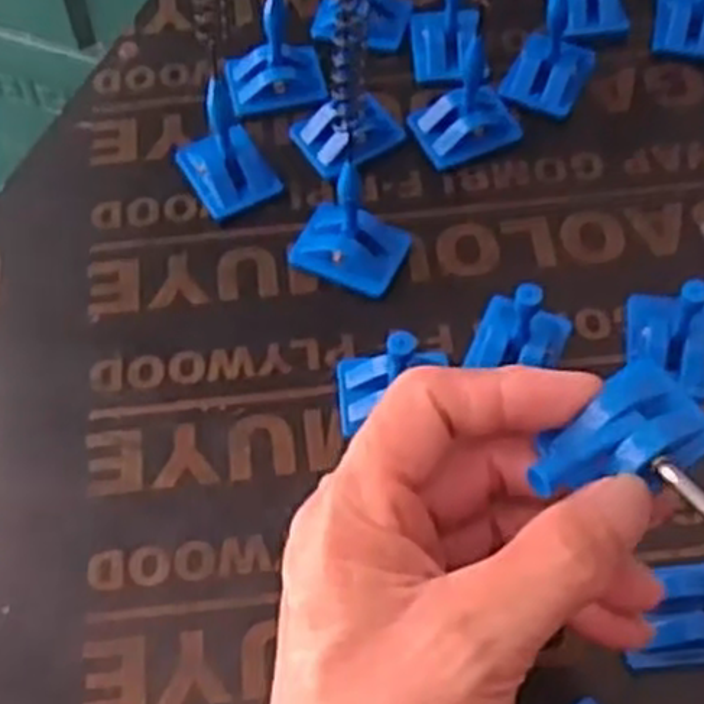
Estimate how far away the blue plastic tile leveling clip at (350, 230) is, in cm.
44.2
